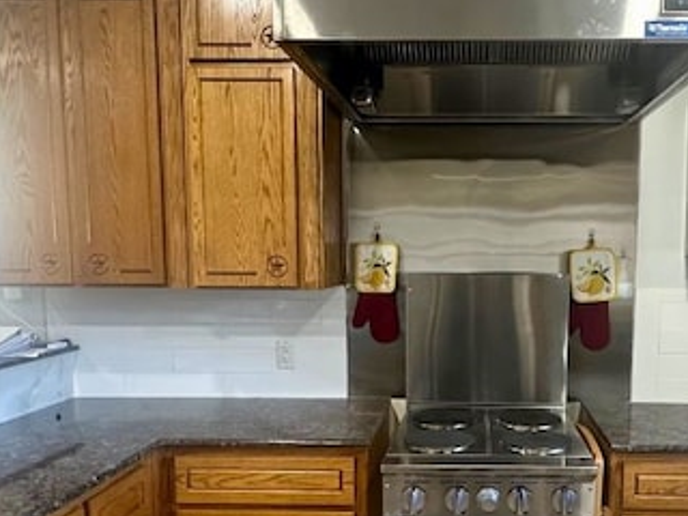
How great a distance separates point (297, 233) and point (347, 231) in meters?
0.40

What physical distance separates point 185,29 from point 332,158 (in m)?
0.61

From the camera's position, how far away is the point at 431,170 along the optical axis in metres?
2.69

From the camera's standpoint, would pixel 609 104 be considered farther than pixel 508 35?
Yes

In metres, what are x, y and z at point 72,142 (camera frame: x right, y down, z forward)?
(-0.89, -0.37, 2.56)

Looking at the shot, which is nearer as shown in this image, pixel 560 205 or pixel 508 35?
pixel 508 35

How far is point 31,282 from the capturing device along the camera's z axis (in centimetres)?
261

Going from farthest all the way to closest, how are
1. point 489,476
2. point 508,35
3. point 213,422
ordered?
1. point 213,422
2. point 489,476
3. point 508,35

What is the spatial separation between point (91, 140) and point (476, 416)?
163cm

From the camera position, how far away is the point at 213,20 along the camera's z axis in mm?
2404

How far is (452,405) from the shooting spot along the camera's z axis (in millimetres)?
2616

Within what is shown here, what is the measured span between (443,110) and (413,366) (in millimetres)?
963

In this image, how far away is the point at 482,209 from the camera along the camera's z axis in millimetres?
2655

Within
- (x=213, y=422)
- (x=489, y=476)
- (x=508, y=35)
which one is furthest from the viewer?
(x=213, y=422)

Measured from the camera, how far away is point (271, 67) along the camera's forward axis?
240 cm

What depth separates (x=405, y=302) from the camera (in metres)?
2.69

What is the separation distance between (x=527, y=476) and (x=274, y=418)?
37.0 inches

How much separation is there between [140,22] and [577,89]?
1449 mm

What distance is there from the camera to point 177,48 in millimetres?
2458

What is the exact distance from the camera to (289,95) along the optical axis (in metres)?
2.39

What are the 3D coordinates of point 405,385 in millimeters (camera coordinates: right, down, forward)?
(250, 508, 2692)

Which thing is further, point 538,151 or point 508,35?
point 538,151

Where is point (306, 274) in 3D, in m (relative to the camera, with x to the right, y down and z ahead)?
(-0.11, 0.06, 2.39)
